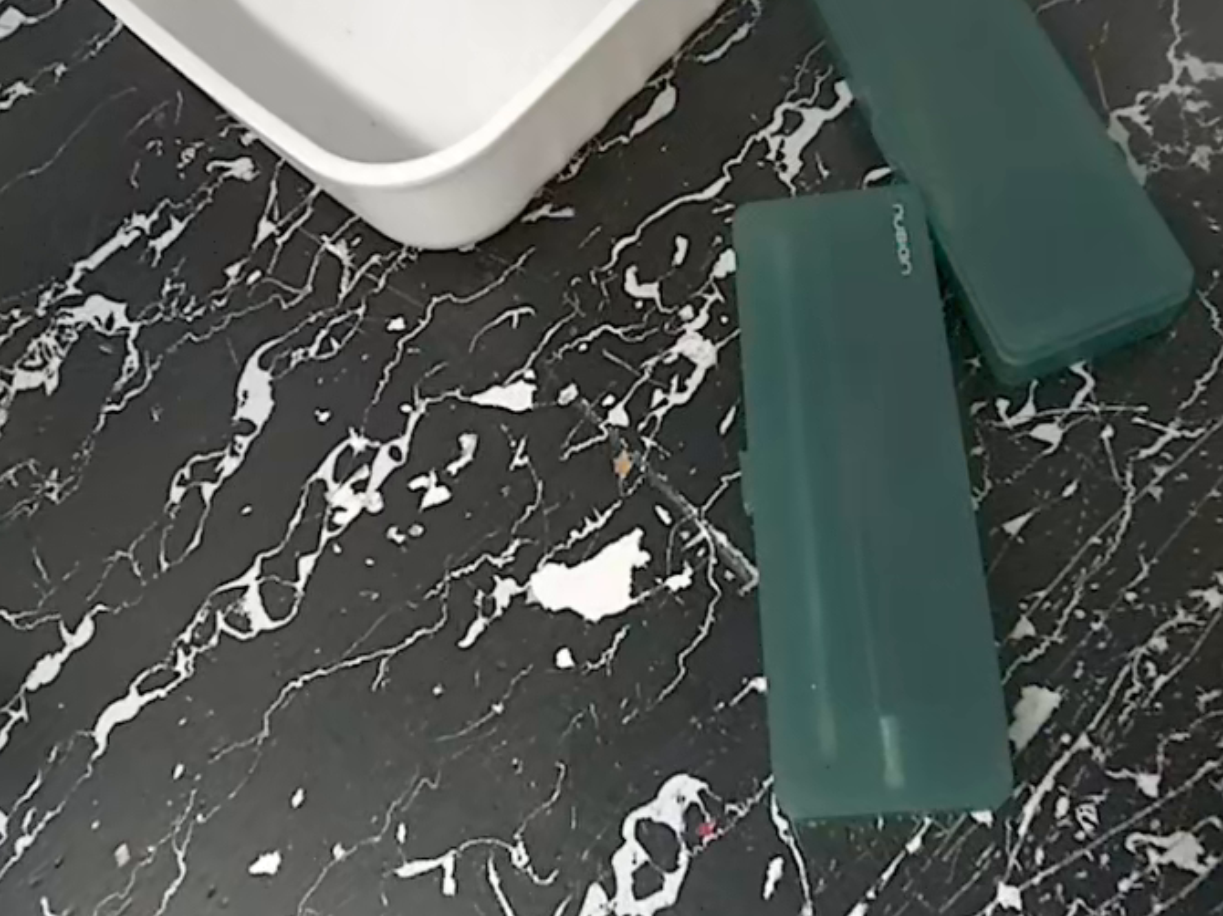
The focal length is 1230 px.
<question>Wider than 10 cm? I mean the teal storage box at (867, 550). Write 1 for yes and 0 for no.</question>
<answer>0</answer>
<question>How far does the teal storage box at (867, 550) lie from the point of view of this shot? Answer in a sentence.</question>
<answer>That's 37.9 cm.</answer>
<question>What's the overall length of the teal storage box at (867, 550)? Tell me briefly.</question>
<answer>Somewhere around 19.2 cm.</answer>
